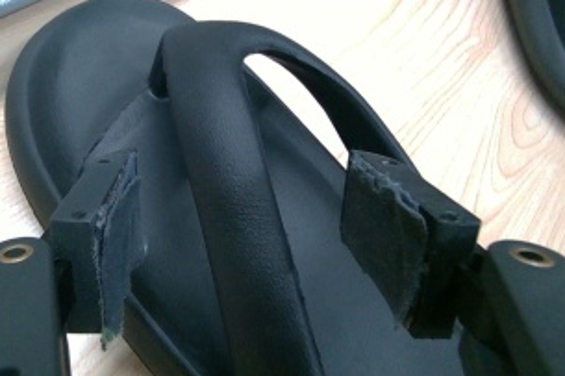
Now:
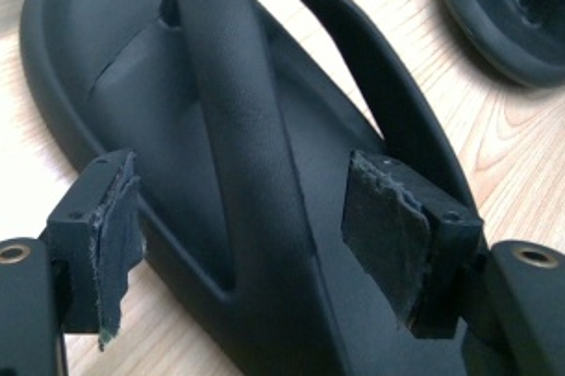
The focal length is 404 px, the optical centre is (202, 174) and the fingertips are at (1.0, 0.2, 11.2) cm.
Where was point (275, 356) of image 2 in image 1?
out of view
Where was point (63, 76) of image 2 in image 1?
[49, 155]
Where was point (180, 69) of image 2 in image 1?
[170, 145]
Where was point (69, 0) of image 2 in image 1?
[56, 74]
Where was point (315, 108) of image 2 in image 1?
[309, 179]
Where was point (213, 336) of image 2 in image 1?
out of view
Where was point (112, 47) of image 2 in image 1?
[101, 121]
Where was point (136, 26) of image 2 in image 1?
[124, 99]
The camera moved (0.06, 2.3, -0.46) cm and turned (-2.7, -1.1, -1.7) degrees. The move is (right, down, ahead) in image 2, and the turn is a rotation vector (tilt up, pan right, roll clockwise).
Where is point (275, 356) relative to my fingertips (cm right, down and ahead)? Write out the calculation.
Same point in image 1: out of view, so can't triangulate
Estimated depth ≈ 12.0 cm
Right of the camera = (x − centre x) × depth ÷ focal length = (275 − 202) × 12.0 ÷ 404 = 2.2 cm
Down from the camera = (y − centre y) × depth ÷ focal length = (356 − 174) × 12.0 ÷ 404 = 5.4 cm
From the fingertips = (right, down, depth) − fingertips = (2.2, 5.4, 12.0) − (1.0, 0.2, 11.2) = (1.2, 5.2, 0.8) cm
Would the fingertips close on that exact spot? no
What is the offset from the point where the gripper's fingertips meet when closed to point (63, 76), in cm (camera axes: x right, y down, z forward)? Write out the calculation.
Same point in image 1: (49, 155)
Lens distortion: small
Without the rotation = (49, 155) rotated by (2.7, 1.1, 1.7) degrees = (58, 132)
Shift in y = 132 − 76 = 56 px
Pixels from centre = 132 − 174 = -42 px
Depth = (focal length × move down − pixels from centre × move ahead) ÷ shift = (404 × 2.3 − (-42) × (-0.46)) ÷ 56 = (929.2 − 19.32) ÷ 56 = 909.88 ÷ 56 = 16.2 cm
Right of the camera = (x − centre x) × depth ÷ focal length = (63 − 202) × 16.2 ÷ 404 = -5.6 cm
Down from the camera = (y − centre y) × depth ÷ focal length = (76 − 174) × 16.2 ÷ 404 = -3.9 cm
From the fingertips = (right, down, depth) − fingertips = (-5.6, -3.9, 16.2) − (1.0, 0.2, 11.2) = (-6.6, -4.1, 5.0) cm
Would the fingertips close on that exact spot? no
